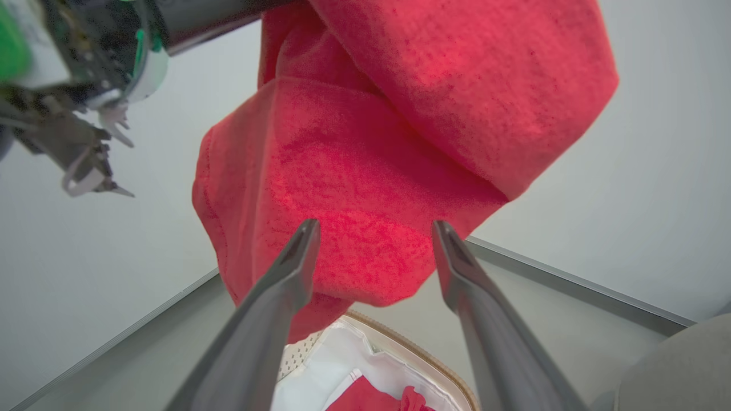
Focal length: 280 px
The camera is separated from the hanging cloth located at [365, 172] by 13.5 cm.
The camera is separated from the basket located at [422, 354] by 39.4 cm.
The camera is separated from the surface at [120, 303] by 47.2 cm.
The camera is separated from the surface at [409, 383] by 41.2 cm.
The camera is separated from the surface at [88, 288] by 42.3 cm.
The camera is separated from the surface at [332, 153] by 13.2 cm.
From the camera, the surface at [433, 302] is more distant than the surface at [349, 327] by 18.3 cm.
